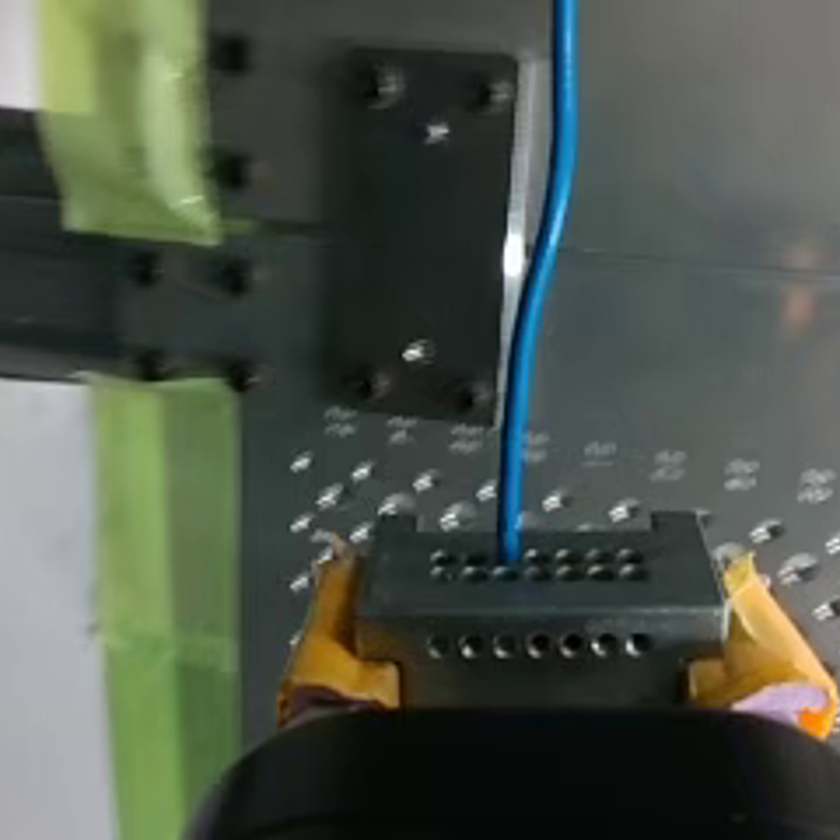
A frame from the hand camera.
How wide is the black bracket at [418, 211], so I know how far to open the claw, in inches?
About 2 in, judging by the image.
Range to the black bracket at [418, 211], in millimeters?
The black bracket at [418, 211] sits about 289 mm away.
